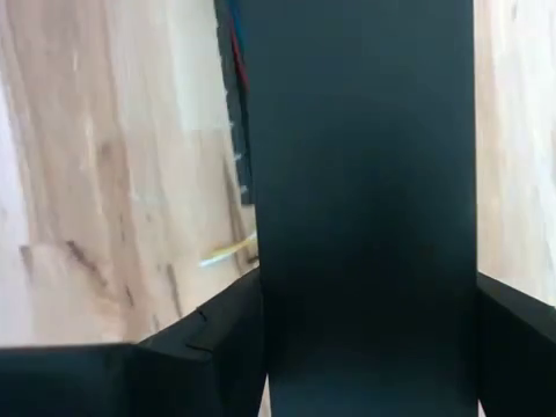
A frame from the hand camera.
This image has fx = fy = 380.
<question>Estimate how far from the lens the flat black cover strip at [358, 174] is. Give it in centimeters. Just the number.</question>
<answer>7.8</answer>
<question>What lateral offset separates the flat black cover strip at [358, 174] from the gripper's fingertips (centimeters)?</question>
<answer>left 0.4</answer>
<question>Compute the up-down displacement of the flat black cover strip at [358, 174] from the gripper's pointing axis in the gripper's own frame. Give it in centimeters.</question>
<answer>up 3.5</answer>
